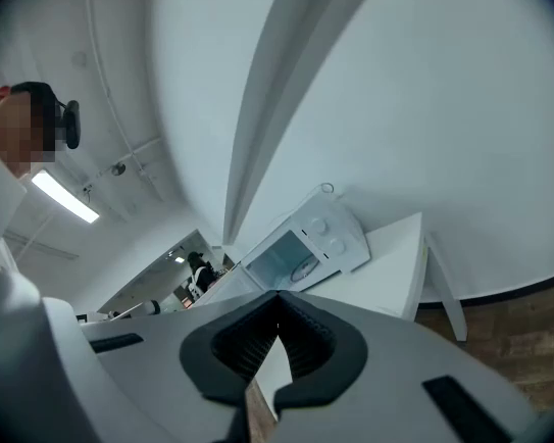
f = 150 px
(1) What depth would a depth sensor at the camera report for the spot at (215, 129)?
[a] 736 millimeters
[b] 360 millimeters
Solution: [a]
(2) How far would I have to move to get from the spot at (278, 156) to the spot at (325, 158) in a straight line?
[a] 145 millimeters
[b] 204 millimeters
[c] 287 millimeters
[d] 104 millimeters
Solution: [c]
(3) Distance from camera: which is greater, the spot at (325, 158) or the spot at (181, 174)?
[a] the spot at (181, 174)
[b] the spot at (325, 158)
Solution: [a]
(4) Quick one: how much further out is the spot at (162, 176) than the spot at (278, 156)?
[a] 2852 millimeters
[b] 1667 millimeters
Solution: [b]
